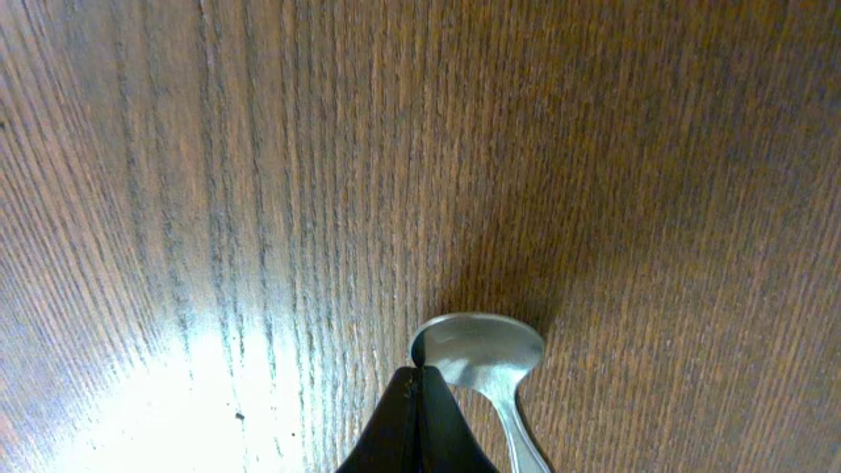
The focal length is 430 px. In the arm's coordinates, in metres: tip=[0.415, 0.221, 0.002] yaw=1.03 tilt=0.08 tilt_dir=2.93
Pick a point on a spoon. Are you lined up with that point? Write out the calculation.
Spoon: pixel (482, 347)
Spot straight below the gripper: (419, 363)
Offset right in the image ≈ 0.015 m
Offset up in the image ≈ 0.007 m
Image right, in the arm's axes = (cos(yaw), sin(yaw)) = (cos(1.03), sin(1.03)) = (0.515, 0.857)
Image up, in the arm's axes = (-sin(yaw), cos(yaw)) = (-0.857, 0.515)
Move = offset right × image right + offset up × image up = 0.015 × (0.515, 0.857) + 0.007 × (-0.857, 0.515) = (0.002, 0.016) m
Goal = tip + move = (0.415, 0.221) + (0.002, 0.016) = (0.417, 0.237) m
Length of the move = √(0.002² + 0.016²) = 0.016 m
Lined up (within 0.02 m)? 0.016 < 0.02, so yes
